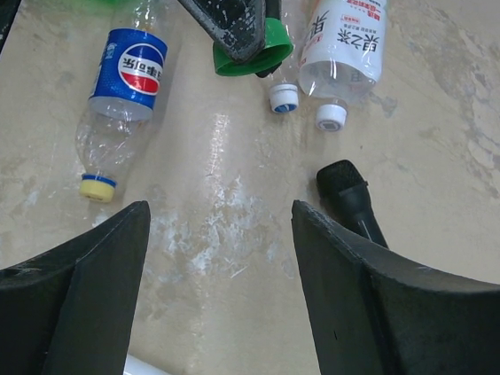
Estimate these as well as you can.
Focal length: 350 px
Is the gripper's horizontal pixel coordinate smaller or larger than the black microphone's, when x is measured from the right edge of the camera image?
larger

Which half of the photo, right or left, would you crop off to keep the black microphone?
left

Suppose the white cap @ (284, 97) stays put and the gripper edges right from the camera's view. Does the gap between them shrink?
yes

